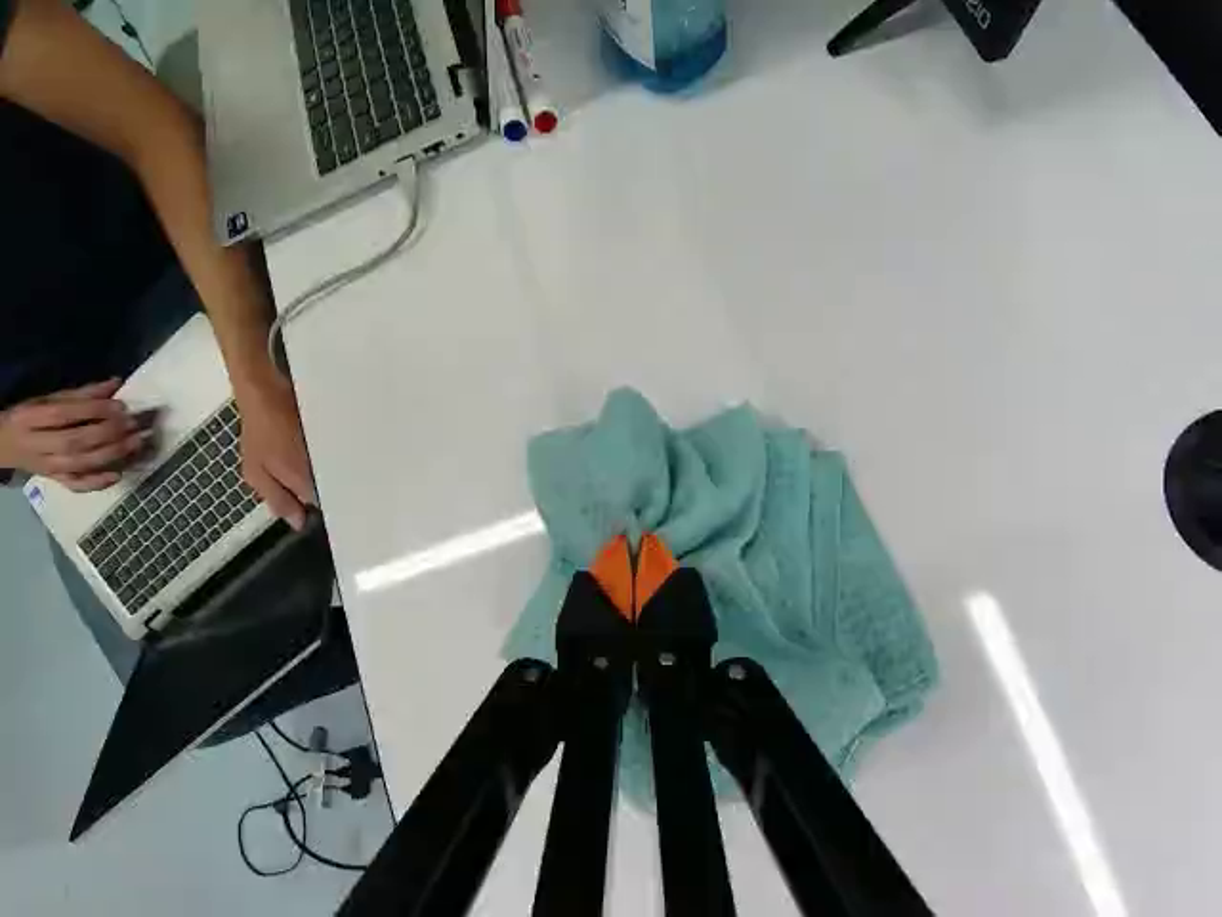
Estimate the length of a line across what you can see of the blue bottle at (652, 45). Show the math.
True span ≈ 7.5 cm
Edge pixels: (608, 45), (724, 45)
Apparent span = 724 - 608 = 116 px
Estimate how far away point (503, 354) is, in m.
0.29
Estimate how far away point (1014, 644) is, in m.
0.22
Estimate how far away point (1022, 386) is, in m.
0.24
